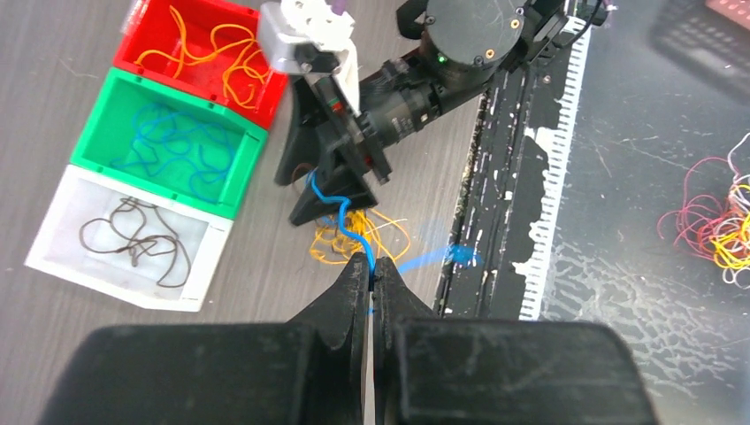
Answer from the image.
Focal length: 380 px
Input: What's the grasp width for the green plastic bin?
(1) 0.5 in
(2) 1.1 in
(3) 2.2 in
(4) 4.6 in
Output: 4
